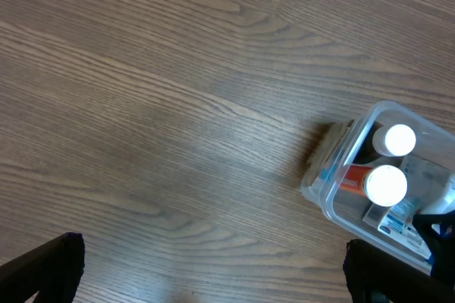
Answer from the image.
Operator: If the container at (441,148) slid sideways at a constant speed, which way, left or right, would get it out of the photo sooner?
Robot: right
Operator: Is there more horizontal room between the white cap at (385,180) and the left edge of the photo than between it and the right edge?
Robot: yes
